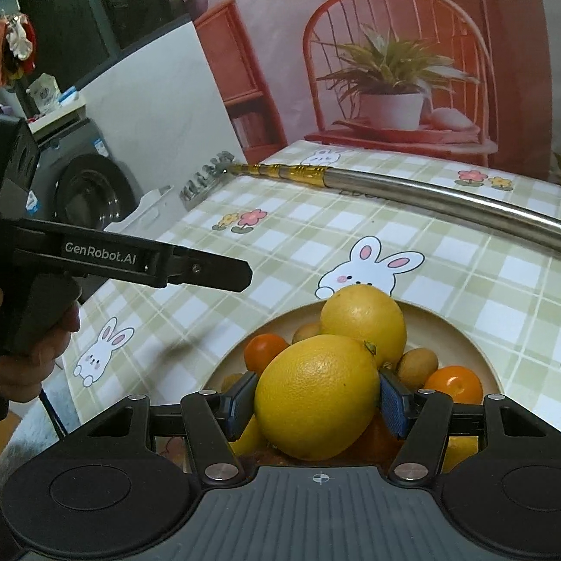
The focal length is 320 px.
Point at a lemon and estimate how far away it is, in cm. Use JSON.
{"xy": [318, 394], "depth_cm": 11.2}
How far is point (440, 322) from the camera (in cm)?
19.9
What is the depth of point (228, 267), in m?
0.182
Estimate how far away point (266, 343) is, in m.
0.214
